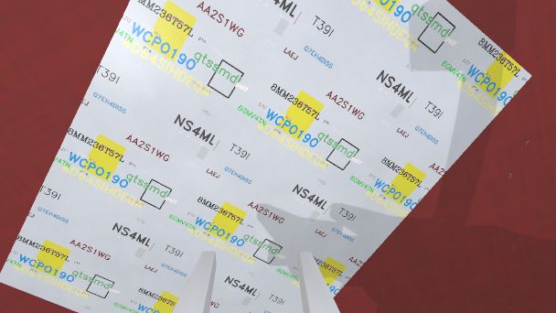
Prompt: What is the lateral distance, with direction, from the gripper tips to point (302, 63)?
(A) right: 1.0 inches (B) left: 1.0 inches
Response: A

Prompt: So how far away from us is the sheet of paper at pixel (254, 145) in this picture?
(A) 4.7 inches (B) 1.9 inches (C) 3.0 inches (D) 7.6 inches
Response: D

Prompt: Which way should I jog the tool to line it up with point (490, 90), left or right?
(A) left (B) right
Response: B

